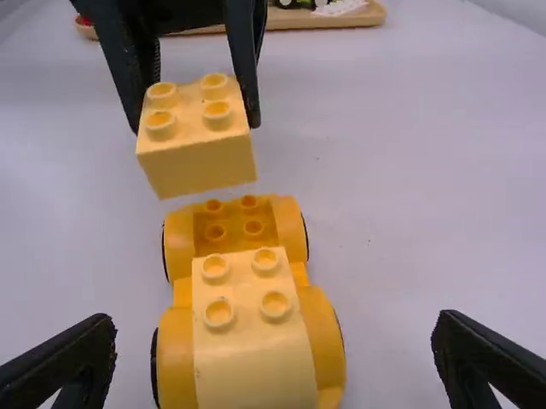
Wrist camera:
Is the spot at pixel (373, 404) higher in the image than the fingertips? no
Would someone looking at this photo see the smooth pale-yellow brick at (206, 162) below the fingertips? no
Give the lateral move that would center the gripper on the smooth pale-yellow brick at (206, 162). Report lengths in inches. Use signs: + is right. -0.8
